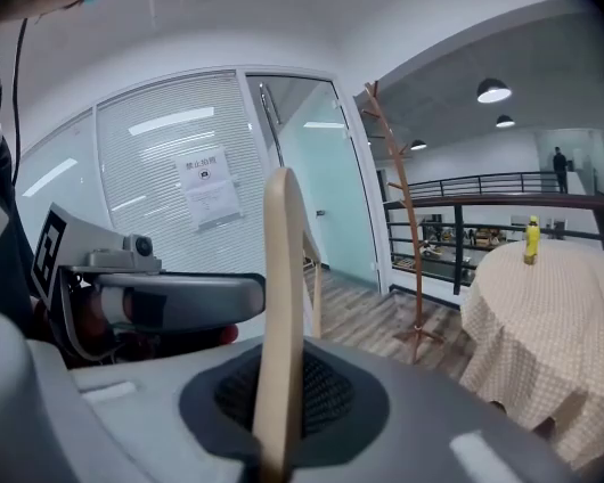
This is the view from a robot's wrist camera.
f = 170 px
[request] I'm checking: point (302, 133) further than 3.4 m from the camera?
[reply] nope
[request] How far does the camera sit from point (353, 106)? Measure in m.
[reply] 1.51 m
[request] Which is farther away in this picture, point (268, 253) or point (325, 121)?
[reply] point (325, 121)
